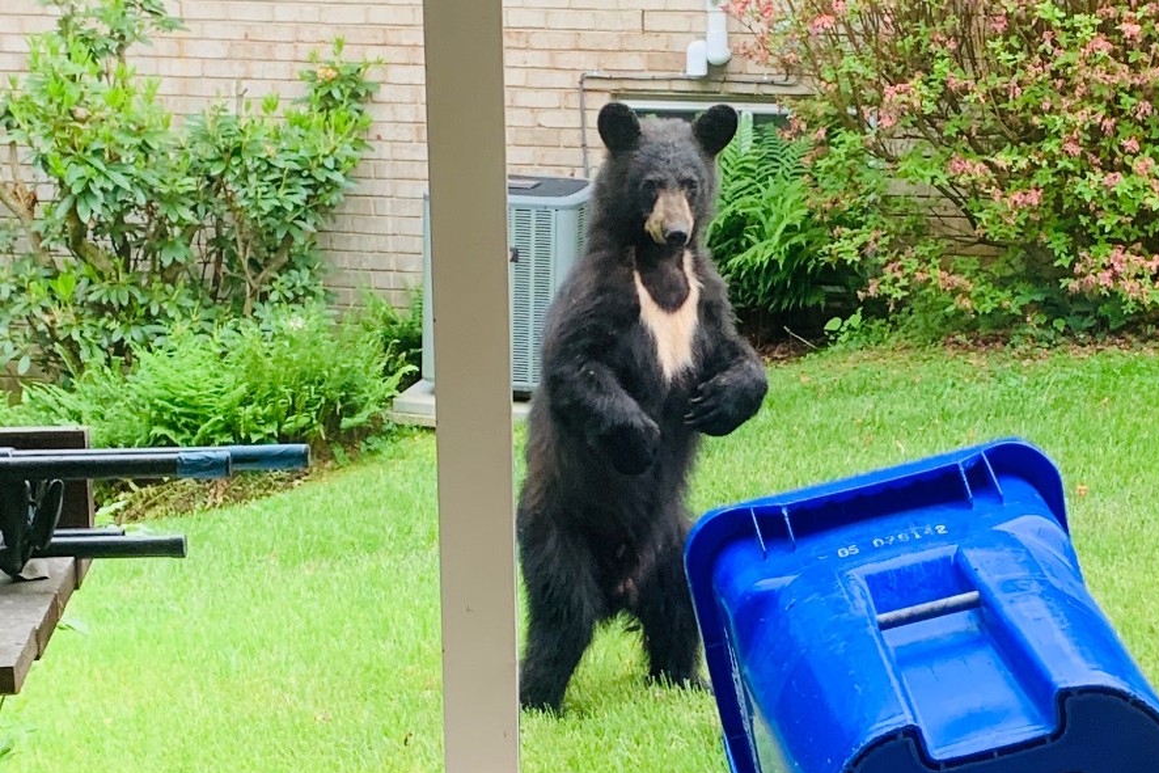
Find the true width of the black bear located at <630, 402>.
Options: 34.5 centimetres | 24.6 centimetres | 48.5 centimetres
48.5 centimetres
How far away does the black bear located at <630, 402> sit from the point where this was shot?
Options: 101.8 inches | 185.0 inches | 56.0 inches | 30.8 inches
185.0 inches
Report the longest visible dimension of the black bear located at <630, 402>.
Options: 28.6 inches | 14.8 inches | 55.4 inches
55.4 inches
